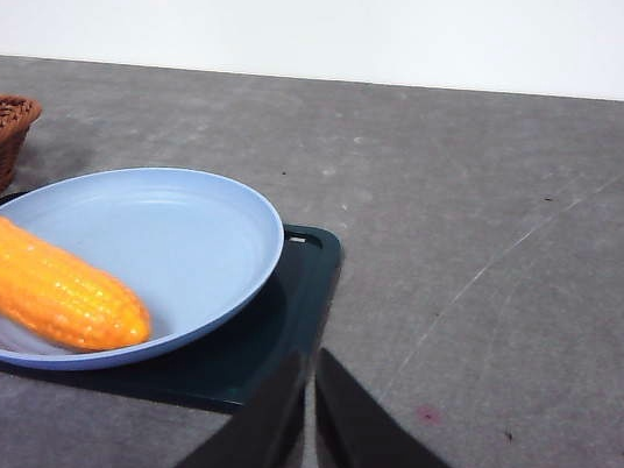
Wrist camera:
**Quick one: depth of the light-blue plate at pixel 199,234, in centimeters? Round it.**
around 37 centimeters

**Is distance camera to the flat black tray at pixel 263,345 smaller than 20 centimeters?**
no

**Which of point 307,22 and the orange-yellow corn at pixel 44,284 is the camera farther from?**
point 307,22

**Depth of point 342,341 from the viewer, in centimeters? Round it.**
around 30 centimeters

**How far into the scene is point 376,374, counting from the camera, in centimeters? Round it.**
around 28 centimeters

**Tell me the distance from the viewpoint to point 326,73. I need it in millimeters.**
around 714 millimeters

